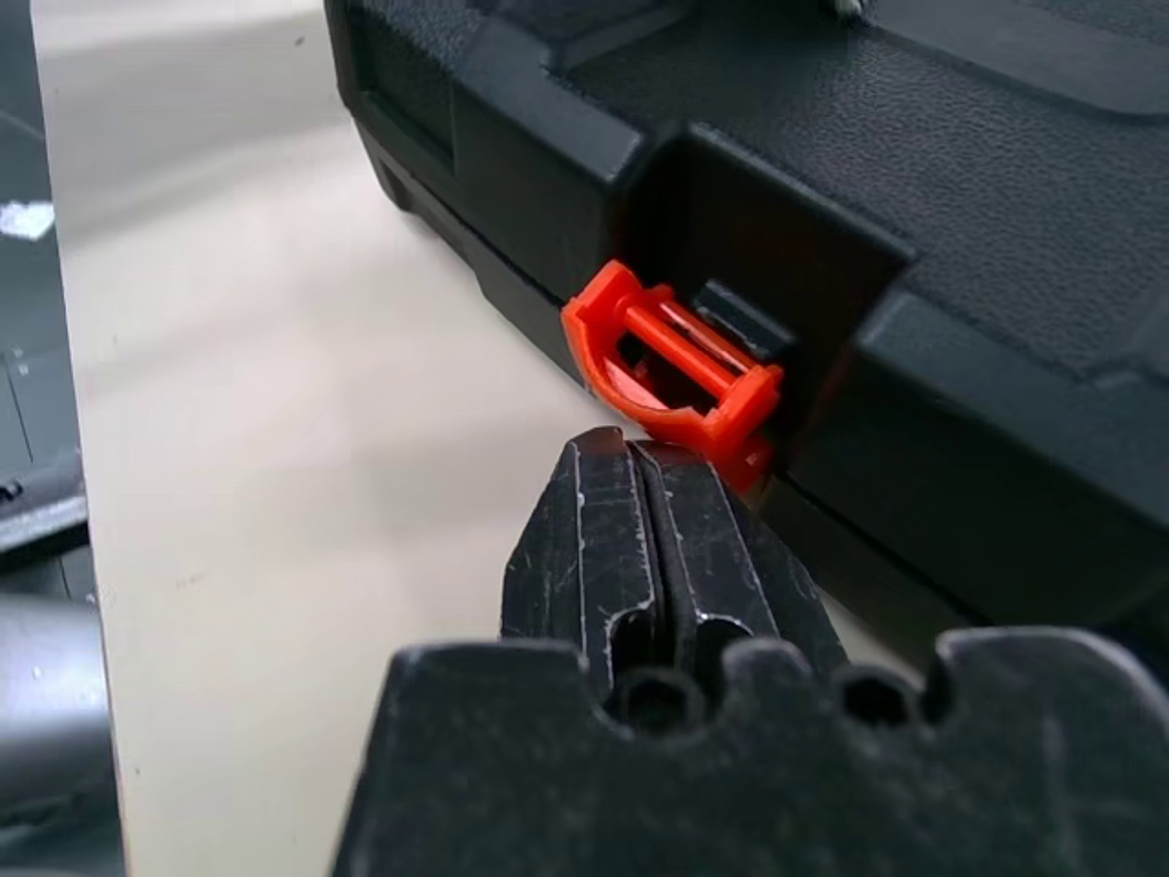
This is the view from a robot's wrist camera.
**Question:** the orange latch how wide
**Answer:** 1.7 cm

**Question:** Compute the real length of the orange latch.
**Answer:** 3.5 cm

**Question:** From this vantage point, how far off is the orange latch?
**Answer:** 10.5 cm

